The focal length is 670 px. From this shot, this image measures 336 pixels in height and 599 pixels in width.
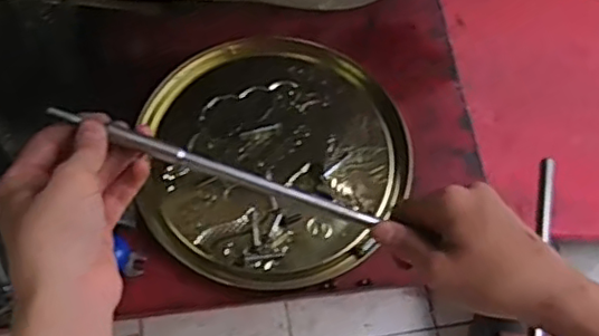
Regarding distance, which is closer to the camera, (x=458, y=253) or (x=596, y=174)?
(x=458, y=253)

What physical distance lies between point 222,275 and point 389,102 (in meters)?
0.239

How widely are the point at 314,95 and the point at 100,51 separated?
0.236 m

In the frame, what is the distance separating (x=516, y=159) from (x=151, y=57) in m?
0.503

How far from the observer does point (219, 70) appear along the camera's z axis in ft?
2.271

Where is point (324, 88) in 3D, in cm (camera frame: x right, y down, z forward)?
(2.5, -8.0, 68.4)

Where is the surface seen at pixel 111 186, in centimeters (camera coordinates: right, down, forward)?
(-11.9, 1.2, 42.3)

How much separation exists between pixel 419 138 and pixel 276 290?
0.205 m

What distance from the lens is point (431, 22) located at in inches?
29.05

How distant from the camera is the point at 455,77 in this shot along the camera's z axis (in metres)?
0.706

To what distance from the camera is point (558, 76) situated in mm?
993

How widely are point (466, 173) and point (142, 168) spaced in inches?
14.04

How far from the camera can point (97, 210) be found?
1.205ft

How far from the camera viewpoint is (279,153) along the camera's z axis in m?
0.654

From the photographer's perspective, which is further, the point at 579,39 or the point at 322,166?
the point at 579,39

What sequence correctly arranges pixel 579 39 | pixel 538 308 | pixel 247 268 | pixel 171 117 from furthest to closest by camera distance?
pixel 579 39, pixel 171 117, pixel 247 268, pixel 538 308

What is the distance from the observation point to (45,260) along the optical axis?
0.333 meters

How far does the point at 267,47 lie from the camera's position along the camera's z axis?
70.6 cm

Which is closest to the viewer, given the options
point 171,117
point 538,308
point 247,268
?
point 538,308

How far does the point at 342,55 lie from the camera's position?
27.48 inches

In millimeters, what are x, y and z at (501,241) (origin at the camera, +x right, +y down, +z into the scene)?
(117, 43, 393)

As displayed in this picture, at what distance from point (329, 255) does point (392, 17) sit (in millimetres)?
280
